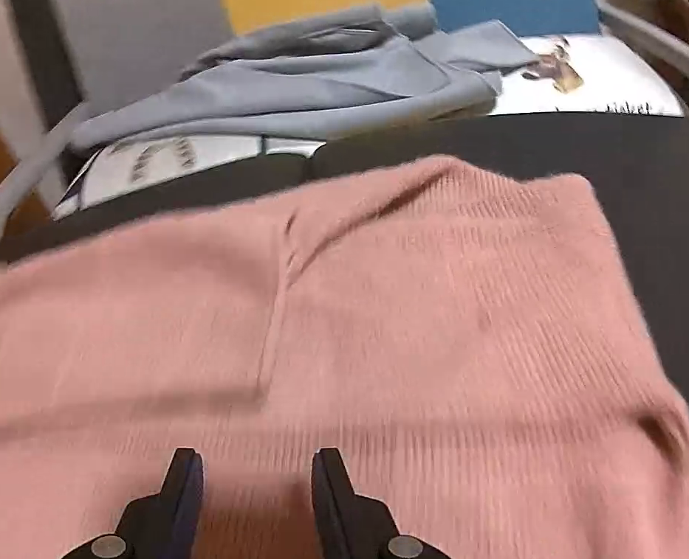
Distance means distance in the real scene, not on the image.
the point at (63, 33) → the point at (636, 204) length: 42 in
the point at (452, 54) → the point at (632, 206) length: 19 in
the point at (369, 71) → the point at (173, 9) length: 17 in
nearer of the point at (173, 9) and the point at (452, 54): The point at (452, 54)
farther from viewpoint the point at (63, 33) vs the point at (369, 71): The point at (63, 33)
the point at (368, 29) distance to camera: 27 in
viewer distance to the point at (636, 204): 11 in
